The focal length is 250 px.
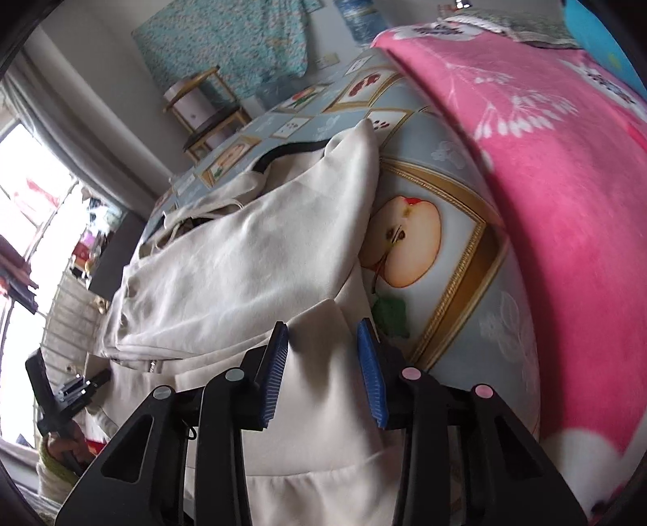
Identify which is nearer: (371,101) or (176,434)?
(176,434)

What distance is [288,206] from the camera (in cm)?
21.6

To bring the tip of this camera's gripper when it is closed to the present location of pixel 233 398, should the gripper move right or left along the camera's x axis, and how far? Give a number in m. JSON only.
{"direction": "left", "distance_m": 0.028}

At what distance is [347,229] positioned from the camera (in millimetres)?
163

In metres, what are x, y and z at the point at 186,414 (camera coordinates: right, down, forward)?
(-0.044, 0.048, 0.061)

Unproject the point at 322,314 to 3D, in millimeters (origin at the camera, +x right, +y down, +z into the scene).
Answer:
(0, 25, 129)

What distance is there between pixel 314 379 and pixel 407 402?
0.063 meters

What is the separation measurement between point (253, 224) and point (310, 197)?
5.8cm

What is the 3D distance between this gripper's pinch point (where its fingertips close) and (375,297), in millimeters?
42

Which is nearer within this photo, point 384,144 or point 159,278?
point 384,144

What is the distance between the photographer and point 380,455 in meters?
0.082

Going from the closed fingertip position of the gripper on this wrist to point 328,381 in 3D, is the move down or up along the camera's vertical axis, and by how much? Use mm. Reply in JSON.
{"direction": "down", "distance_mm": 21}

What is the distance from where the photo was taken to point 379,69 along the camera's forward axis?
0.303 metres

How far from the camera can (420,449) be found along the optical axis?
1.81 inches

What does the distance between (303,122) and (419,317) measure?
14.65 inches

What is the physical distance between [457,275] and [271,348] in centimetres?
10.4

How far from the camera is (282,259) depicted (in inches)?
7.33

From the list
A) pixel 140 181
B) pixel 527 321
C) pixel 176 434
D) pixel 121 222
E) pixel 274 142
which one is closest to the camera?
pixel 176 434

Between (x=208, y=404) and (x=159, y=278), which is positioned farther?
(x=159, y=278)

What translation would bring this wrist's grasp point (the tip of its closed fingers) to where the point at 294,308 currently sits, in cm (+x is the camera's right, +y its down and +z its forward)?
(-1.8, -1.1, 2.3)

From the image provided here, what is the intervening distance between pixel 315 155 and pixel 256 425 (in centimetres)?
25.9

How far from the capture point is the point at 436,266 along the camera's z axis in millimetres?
133

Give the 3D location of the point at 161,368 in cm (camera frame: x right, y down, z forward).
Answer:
(-16.2, 10.3, 20.0)

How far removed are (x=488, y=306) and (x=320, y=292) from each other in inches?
3.84

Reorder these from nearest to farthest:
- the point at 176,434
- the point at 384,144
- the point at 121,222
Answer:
the point at 176,434 → the point at 384,144 → the point at 121,222

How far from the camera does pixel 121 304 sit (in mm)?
309

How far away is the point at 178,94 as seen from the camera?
111.7cm
